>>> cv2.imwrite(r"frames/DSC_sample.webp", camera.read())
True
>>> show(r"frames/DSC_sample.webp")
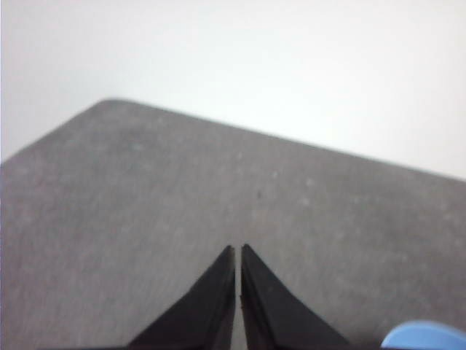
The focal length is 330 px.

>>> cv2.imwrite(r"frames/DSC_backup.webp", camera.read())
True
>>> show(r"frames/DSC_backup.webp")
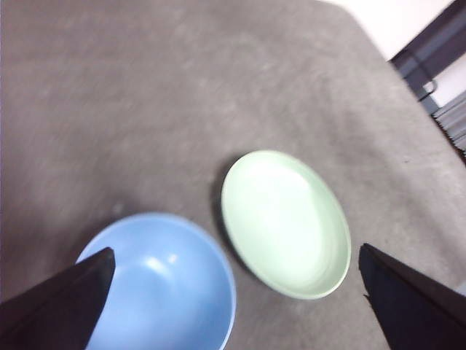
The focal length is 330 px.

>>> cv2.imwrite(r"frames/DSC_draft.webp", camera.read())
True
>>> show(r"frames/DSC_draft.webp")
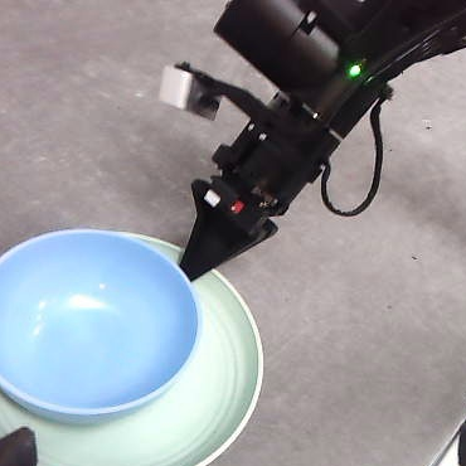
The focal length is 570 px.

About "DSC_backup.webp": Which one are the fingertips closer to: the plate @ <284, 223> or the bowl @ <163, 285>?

The bowl

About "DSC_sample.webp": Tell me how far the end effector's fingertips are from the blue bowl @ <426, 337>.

Roughly 24.6 centimetres

